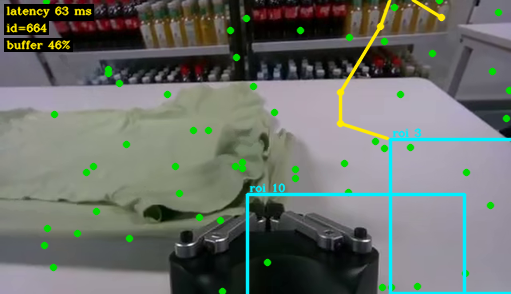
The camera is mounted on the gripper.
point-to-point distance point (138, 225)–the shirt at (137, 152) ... 147 millimeters
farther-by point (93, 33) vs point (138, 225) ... 1032 millimeters
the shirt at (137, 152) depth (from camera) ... 362 millimeters
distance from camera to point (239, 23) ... 1128 millimeters
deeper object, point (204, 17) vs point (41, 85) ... point (41, 85)
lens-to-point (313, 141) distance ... 394 millimeters
